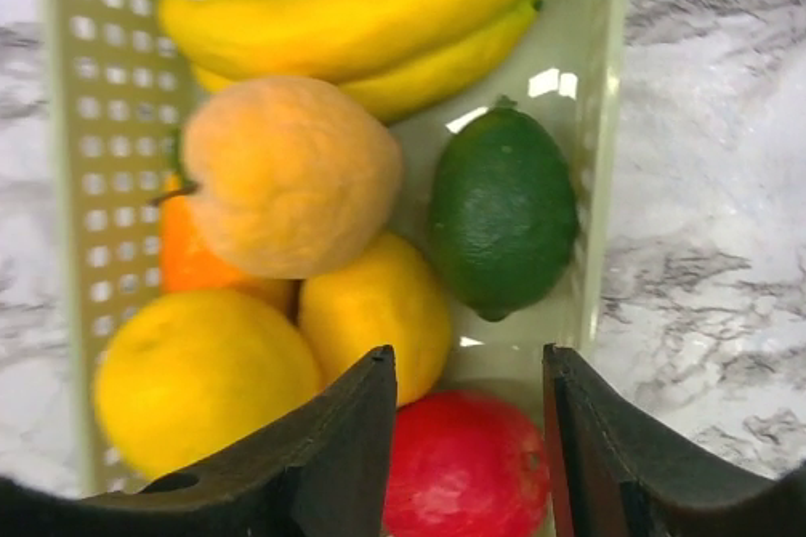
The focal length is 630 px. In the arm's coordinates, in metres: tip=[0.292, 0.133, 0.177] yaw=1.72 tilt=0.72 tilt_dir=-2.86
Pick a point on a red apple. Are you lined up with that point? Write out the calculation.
Red apple: pixel (468, 473)
Where the gripper would land if it went straight down: (514, 286)
Error right in the image ≈ -0.018 m
Error up in the image ≈ -0.073 m
Image right, in the arm's axes = (cos(yaw), sin(yaw)) = (cos(1.72), sin(1.72)) = (-0.149, 0.989)
Image up, in the arm's axes = (-sin(yaw), cos(yaw)) = (-0.989, -0.149)
Move = error right · image right + error up · image up = -0.018 · (-0.149, 0.989) + (-0.073) · (-0.989, -0.149) = (0.075, -0.007) m
New position = tip + move = (0.292, 0.133) + (0.075, -0.007) = (0.367, 0.126) m
Length of the move = √(0.075² + (-0.007)²) = 0.075 m
Lined up (within 0.02 m)? 0.075 ≥ 0.02, so no
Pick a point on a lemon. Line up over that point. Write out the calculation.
Lemon: pixel (205, 366)
Where the gripper would land if it went straight down: (514, 286)
Error right in the image ≈ -0.101 m
Error up in the image ≈ -0.018 m
Image right, in the arm's axes = (cos(yaw), sin(yaw)) = (cos(1.72), sin(1.72)) = (-0.149, 0.989)
Image up, in the arm's axes = (-sin(yaw), cos(yaw)) = (-0.989, -0.149)
Move = error right · image right + error up · image up = -0.101 · (-0.149, 0.989) + (-0.018) · (-0.989, -0.149) = (0.033, -0.097) m
New position = tip + move = (0.292, 0.133) + (0.033, -0.097) = (0.325, 0.036) m
Length of the move = √(0.033² + (-0.097)²) = 0.102 m
Lined up to begin with (within 0.02 m)? 0.102 ≥ 0.02, so no
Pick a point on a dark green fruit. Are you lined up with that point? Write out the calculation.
Dark green fruit: pixel (503, 201)
Where the gripper would land if it went straight down: (514, 286)
Error right in the image ≈ -0.003 m
Error up in the image ≈ 0.034 m
Image right, in the arm's axes = (cos(yaw), sin(yaw)) = (cos(1.72), sin(1.72)) = (-0.149, 0.989)
Image up, in the arm's axes = (-sin(yaw), cos(yaw)) = (-0.989, -0.149)
Move = error right · image right + error up · image up = -0.003 · (-0.149, 0.989) + 0.034 · (-0.989, -0.149) = (-0.033, -0.008) m
New position = tip + move = (0.292, 0.133) + (-0.033, -0.008) = (0.259, 0.125) m
Length of the move = √((-0.033)² + (-0.008)²) = 0.034 m
Lined up (within 0.02 m)? 0.034 ≥ 0.02, so no
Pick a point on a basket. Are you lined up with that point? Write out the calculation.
Basket: pixel (124, 88)
Where the gripper would land if it went straight down: (514, 286)
Error right in the image ≈ -0.162 m
Error up in the image ≈ 0.083 m
Image right, in the arm's axes = (cos(yaw), sin(yaw)) = (cos(1.72), sin(1.72)) = (-0.149, 0.989)
Image up, in the arm's axes = (-sin(yaw), cos(yaw)) = (-0.989, -0.149)
Move = error right · image right + error up · image up = -0.162 · (-0.149, 0.989) + 0.083 · (-0.989, -0.149) = (-0.058, -0.173) m
New position = tip + move = (0.292, 0.133) + (-0.058, -0.173) = (0.234, -0.040) m
Length of the move = √((-0.058)² + (-0.173)²) = 0.182 m
Lined up (within 0.02 m)? 0.182 ≥ 0.02, so no
